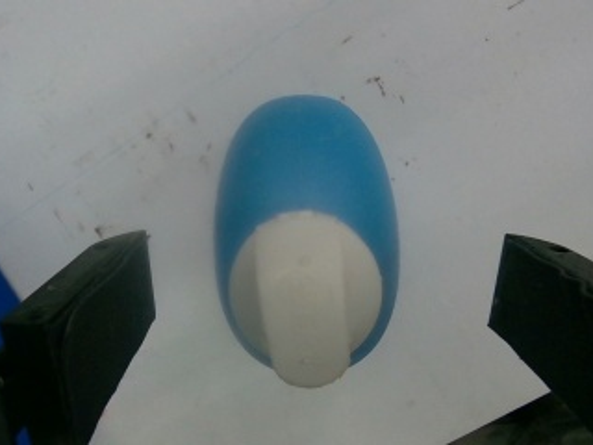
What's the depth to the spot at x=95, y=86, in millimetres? approx. 265 millimetres
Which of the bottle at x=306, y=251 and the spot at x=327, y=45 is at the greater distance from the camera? the spot at x=327, y=45
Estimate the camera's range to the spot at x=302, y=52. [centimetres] approx. 26.1 centimetres
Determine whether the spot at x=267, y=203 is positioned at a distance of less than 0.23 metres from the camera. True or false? true
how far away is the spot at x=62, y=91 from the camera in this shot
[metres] approx. 0.266 metres
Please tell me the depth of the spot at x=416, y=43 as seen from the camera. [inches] approx. 10.2 inches
